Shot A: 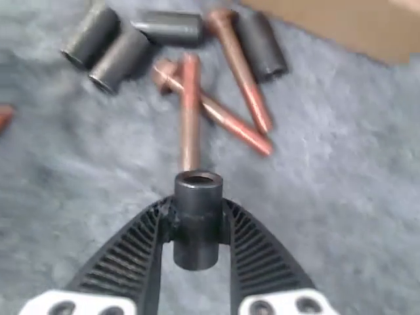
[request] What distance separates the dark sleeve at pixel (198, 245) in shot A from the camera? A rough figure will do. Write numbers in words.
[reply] eleven centimetres
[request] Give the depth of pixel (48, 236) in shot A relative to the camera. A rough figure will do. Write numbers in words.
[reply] sixteen centimetres
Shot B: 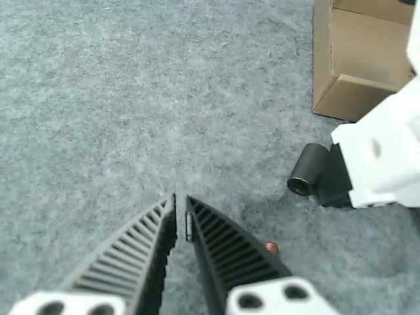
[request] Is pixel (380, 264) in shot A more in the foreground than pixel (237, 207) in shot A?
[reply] no
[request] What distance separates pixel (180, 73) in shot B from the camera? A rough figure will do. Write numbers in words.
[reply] twenty-five centimetres
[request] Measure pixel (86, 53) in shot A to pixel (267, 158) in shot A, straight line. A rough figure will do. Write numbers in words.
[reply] twelve centimetres
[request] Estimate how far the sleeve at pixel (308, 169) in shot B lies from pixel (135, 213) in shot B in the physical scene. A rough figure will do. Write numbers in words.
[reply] eleven centimetres
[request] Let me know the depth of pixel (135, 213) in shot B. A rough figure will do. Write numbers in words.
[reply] eighteen centimetres
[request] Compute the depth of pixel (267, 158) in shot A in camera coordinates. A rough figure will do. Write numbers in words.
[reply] sixteen centimetres
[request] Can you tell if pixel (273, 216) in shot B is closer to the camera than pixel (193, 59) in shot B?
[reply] yes
